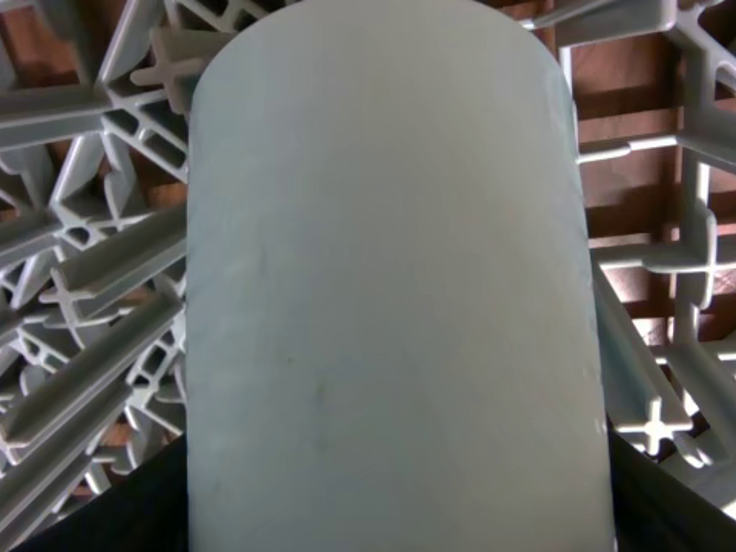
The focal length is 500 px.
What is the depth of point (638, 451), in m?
0.081
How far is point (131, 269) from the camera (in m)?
0.113
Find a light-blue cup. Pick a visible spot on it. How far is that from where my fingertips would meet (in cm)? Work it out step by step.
Where the fingertips would meet: at (381, 456), depth ≈ 9.5 cm
Light-blue cup: at (387, 261), depth ≈ 6.7 cm
Ahead = object depth - fingertip depth = 6.7 - 9.5 = -2.8 cm
Right of the fingertips ≈ 0.1 cm
Down from the fingertips ≈ -3.6 cm
Total distance = √(ahead² + right² + down²) = √((-2.8)² + 0.1² + (-3.6)²) = 4.6 cm
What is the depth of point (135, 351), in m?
0.166
